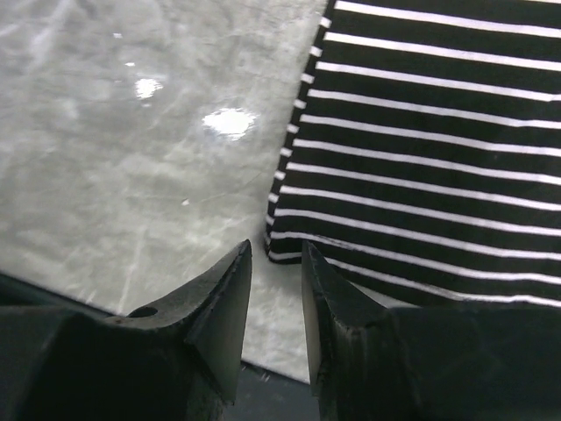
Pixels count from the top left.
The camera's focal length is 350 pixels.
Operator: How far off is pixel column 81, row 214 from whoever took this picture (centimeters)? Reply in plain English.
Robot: In camera coordinates, pixel column 81, row 214 has a depth of 16.5 cm.
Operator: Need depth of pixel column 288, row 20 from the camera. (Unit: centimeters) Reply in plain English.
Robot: The distance from the camera to pixel column 288, row 20 is 12.2 cm.
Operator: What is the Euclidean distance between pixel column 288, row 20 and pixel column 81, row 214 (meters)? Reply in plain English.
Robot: distance from pixel column 288, row 20 to pixel column 81, row 214 is roughly 0.130 m
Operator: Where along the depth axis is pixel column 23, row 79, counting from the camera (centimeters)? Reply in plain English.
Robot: The estimated depth of pixel column 23, row 79 from the camera is 14.2 cm.
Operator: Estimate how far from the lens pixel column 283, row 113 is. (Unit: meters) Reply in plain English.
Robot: In this image, the depth of pixel column 283, row 113 is roughly 0.136 m.
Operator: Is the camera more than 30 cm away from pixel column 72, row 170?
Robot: no
